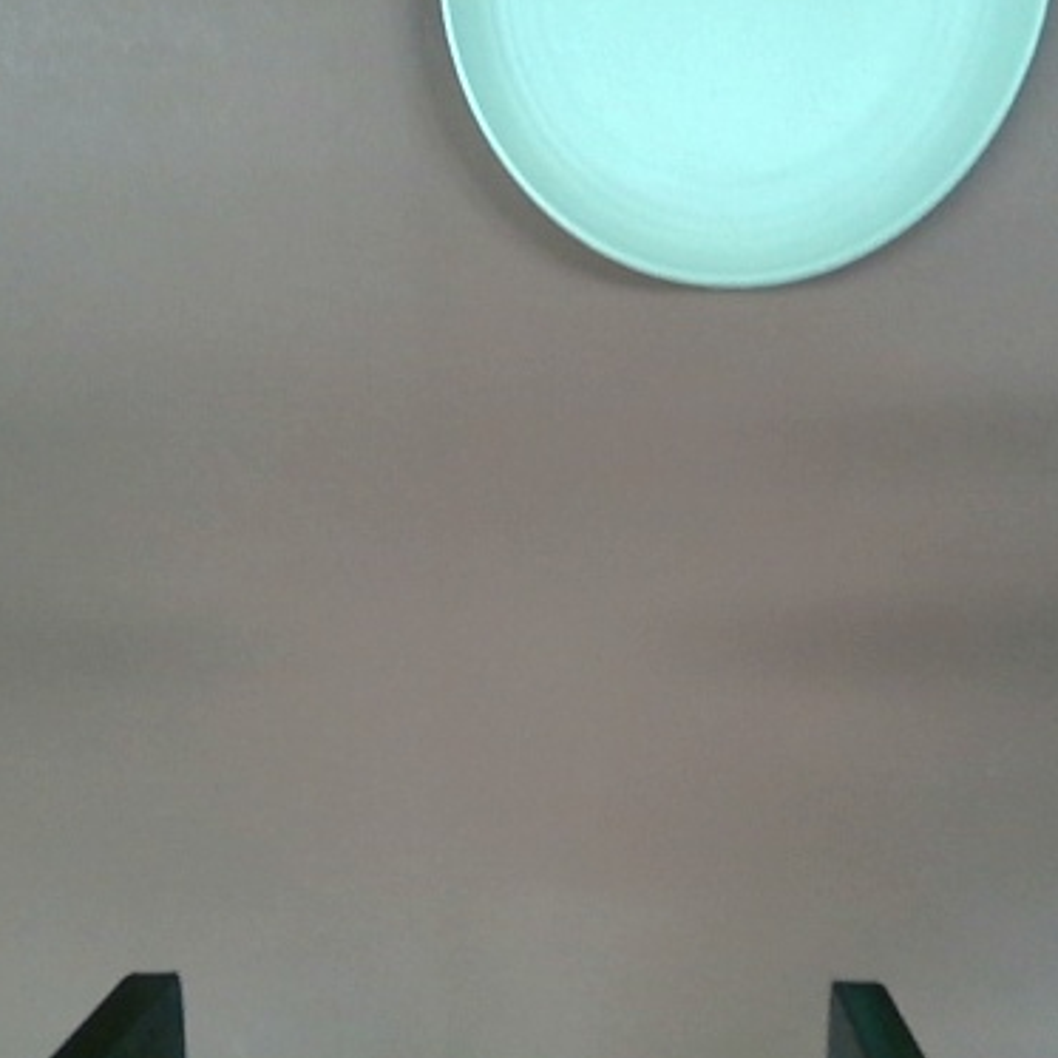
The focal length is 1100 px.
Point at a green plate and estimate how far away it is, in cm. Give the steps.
Position in the image: (736, 103)
Edges: (469, 103), (1011, 103)
Apparent size = 1011 - 469 = 542 px
True size ≈ 20.5 cm
Distance from the camera = focal length · true size / apparent size = 1100 · 20.5 / 542 = 41.6 cm
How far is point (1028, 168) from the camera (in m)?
0.44
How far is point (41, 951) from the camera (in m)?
0.60
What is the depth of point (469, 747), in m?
0.54
